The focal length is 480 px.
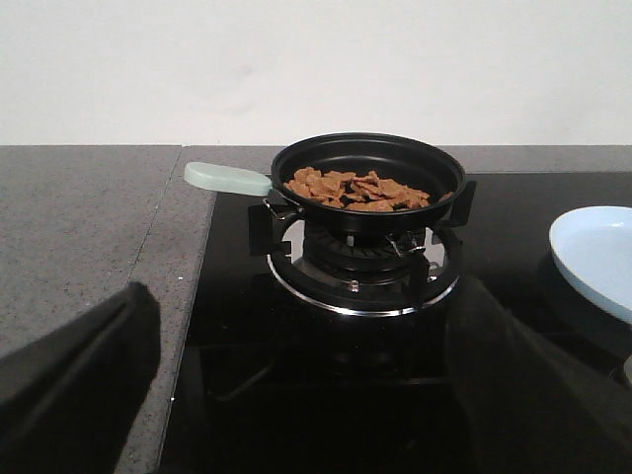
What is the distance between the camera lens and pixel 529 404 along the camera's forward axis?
0.259ft

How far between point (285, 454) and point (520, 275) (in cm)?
26.5

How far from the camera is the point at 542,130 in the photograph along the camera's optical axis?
2.325ft

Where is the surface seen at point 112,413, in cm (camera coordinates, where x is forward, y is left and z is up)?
(8.4, 3.5, -3.4)

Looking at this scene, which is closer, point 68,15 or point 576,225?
point 576,225

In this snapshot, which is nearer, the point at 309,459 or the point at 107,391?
the point at 107,391

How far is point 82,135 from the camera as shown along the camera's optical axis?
0.654 metres

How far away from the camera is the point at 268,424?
0.300 meters

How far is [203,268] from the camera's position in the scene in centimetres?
43.4

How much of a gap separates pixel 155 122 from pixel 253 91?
0.139 metres

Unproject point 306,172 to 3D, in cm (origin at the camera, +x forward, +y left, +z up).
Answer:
(45.2, 1.0, 4.0)

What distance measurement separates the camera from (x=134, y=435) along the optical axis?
295mm

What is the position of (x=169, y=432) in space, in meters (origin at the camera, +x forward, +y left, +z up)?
(0.294, 0.089, -0.131)

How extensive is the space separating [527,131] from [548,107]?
0.042 m

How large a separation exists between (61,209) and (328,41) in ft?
1.212

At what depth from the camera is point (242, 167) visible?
2.033 ft

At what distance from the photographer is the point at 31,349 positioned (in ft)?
0.246

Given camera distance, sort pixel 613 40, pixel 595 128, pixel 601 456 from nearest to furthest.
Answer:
pixel 601 456
pixel 613 40
pixel 595 128

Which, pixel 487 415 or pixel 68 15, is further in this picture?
pixel 68 15

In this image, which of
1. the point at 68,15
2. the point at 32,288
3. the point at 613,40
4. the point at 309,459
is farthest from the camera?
the point at 613,40

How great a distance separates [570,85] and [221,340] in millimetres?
591

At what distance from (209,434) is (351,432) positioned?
0.280ft

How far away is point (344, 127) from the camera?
68.0 centimetres
